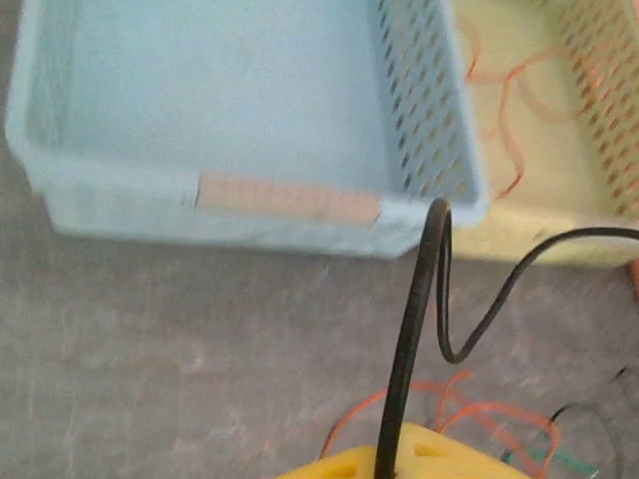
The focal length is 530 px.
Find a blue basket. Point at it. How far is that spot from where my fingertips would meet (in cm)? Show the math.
Where the fingertips would meet: pixel (382, 456), depth ~ 9.4 cm
Blue basket: pixel (218, 90), depth ~ 32.1 cm
Forward = object depth - fingertip depth = 32.1 - 9.4 = 22.7 cm
Right of the fingertips ~ -9.7 cm
Down from the fingertips ~ -13.8 cm
Total distance = sqrt(forward**2 + right**2 + down**2) = sqrt(22.7**2 + (-9.7)**2 + (-13.8)**2) = 28.3 cm
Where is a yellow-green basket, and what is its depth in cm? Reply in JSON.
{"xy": [607, 164], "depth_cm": 44.9}
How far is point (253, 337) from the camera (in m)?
0.280
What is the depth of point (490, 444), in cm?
32.2
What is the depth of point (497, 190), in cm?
40.2
